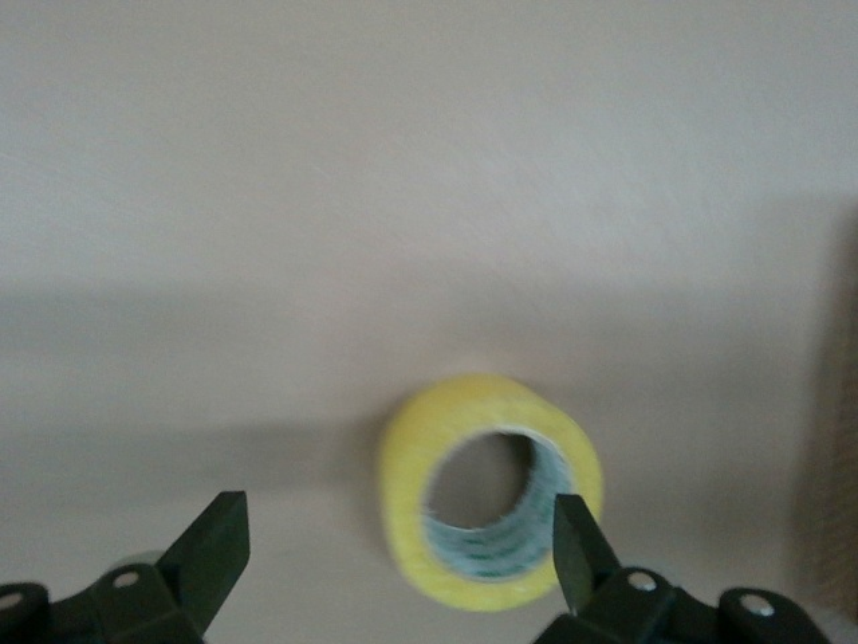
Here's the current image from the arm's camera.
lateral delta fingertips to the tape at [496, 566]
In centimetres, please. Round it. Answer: right: 4 centimetres
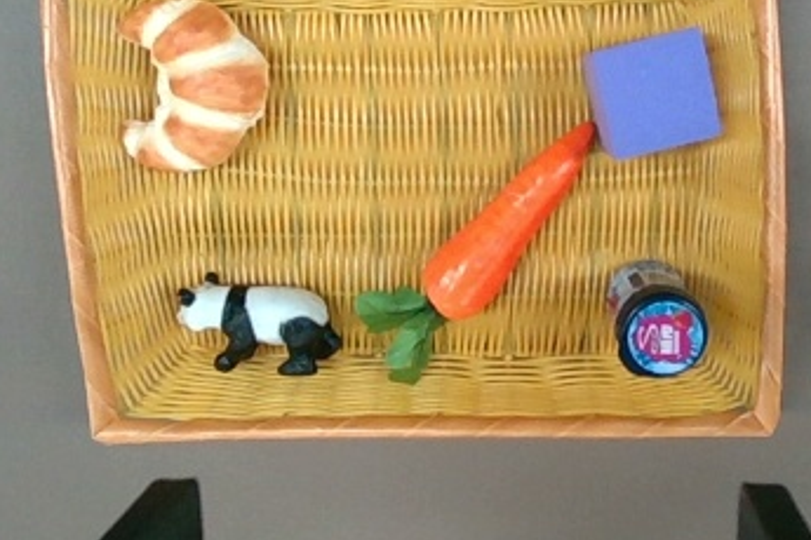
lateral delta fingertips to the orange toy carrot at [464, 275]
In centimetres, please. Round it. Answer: left: 3 centimetres
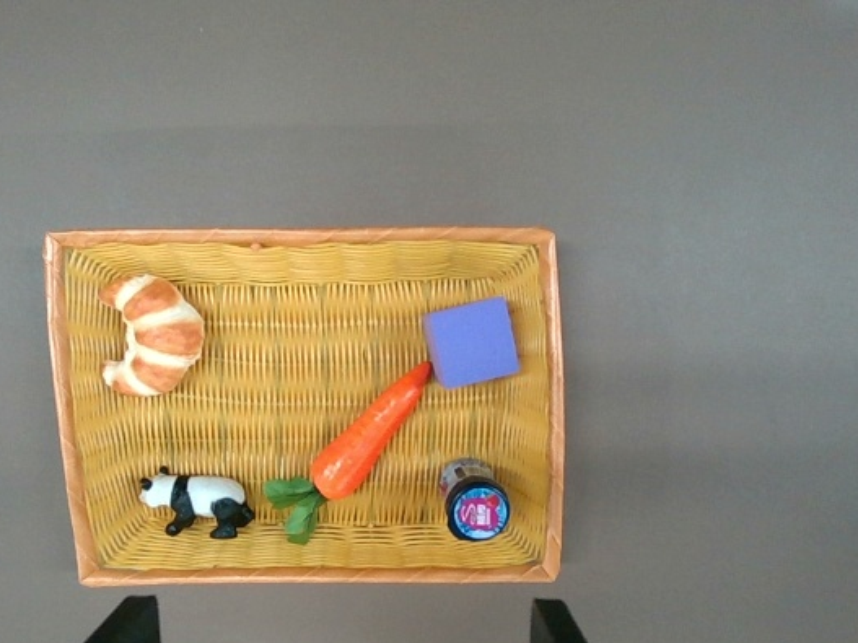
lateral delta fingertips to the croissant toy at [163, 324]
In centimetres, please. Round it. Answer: left: 16 centimetres
